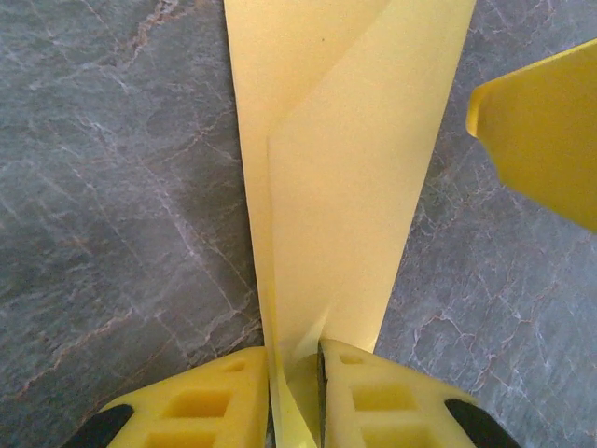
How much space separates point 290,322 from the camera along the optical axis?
0.098m

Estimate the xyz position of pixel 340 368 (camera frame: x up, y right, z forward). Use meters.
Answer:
(-0.029, 0.010, 0.075)

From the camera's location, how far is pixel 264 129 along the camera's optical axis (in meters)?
0.099

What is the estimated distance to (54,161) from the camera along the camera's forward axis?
0.075 m

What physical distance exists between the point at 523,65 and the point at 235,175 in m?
0.165

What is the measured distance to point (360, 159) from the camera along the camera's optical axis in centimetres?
11.5

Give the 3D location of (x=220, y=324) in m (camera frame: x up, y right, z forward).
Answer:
(-0.024, -0.018, 0.090)

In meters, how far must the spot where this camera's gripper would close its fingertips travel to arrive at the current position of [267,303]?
0.016

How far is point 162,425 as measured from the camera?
59 millimetres

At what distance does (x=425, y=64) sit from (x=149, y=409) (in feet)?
0.460

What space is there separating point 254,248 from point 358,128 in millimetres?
52

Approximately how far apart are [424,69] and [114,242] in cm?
12.2

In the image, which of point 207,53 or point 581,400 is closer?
point 207,53

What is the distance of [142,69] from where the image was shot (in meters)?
0.086

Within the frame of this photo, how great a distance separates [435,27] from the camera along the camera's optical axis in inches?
5.62

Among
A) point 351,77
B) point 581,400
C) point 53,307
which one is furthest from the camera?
point 581,400

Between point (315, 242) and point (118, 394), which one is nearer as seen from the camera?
point (118, 394)

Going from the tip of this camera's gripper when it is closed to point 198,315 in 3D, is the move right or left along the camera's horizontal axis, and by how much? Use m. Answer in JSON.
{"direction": "left", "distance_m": 0.024}

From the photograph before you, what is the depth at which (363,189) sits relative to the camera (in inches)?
4.53

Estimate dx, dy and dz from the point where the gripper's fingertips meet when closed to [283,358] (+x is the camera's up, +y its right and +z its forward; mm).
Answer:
(-1, -4, 3)

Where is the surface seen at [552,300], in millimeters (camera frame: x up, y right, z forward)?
(-36, 123, 173)

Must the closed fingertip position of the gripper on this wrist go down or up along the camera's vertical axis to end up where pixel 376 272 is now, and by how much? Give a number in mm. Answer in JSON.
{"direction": "up", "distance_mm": 20}

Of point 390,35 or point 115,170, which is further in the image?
point 390,35

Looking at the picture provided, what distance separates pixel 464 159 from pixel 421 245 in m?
0.044

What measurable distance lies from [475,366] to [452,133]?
91 millimetres

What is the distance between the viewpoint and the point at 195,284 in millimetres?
88

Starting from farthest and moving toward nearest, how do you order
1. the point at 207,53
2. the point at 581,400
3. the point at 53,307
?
the point at 581,400 > the point at 207,53 > the point at 53,307
